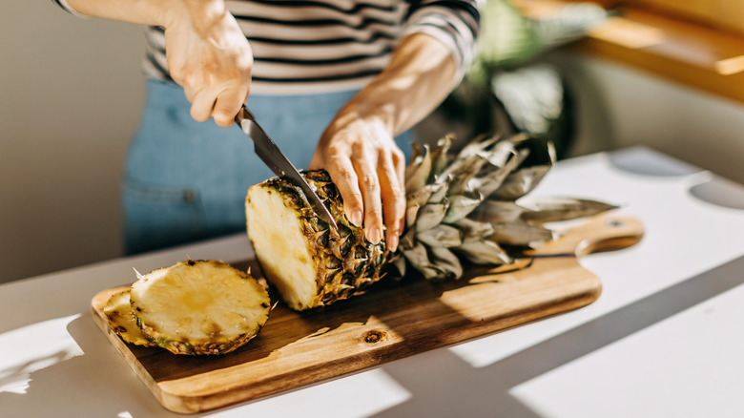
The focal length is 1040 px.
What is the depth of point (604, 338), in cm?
84.2
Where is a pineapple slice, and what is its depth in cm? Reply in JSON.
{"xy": [199, 307], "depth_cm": 79.0}
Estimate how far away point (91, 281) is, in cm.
91.8
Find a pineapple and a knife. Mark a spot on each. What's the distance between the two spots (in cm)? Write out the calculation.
Pineapple: at (432, 218), depth ≈ 86.4 cm
Knife: at (279, 162), depth ≈ 83.5 cm
Difference in the image plane ≈ 13.2 cm
Depth difference = 86.4 - 83.5 = 2.9 cm
Straight-line distance = √(difference in the image plane² + depth difference²) = √(13.2² + 2.9²) = 13.5 cm
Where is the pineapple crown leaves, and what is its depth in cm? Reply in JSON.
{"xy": [478, 203], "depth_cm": 86.5}
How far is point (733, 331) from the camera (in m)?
0.848
